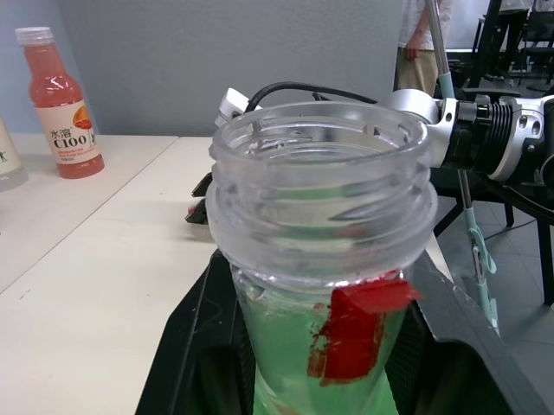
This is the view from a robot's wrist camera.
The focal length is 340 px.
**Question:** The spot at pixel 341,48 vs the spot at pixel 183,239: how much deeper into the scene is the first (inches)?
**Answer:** About 8.6 inches.

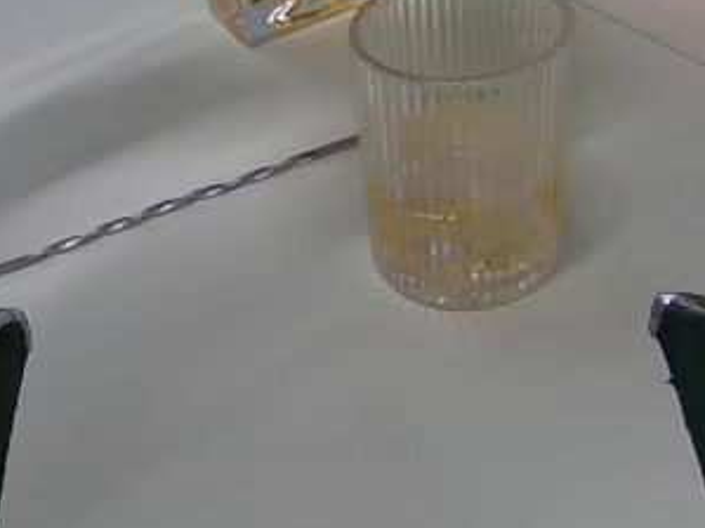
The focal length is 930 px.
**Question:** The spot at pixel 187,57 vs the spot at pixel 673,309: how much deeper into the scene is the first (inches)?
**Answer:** About 14.3 inches.

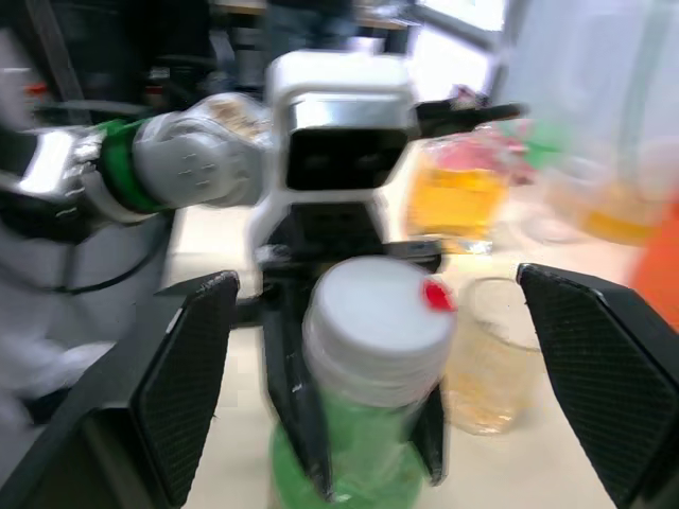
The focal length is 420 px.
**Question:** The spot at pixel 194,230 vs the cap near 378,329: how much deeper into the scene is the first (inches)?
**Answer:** About 13.0 inches.

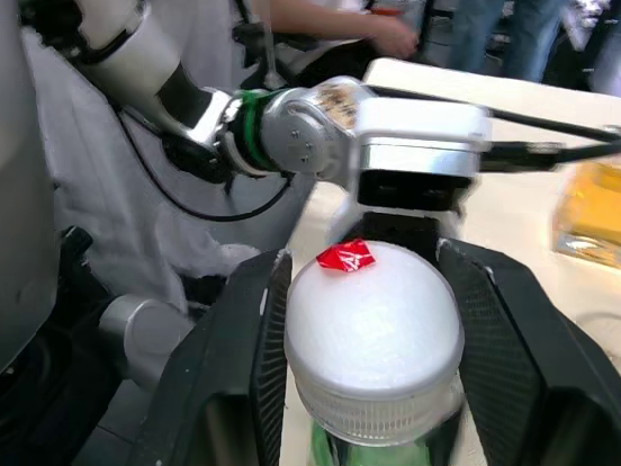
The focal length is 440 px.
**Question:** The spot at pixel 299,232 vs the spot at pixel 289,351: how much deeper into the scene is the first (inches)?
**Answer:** About 12.7 inches.

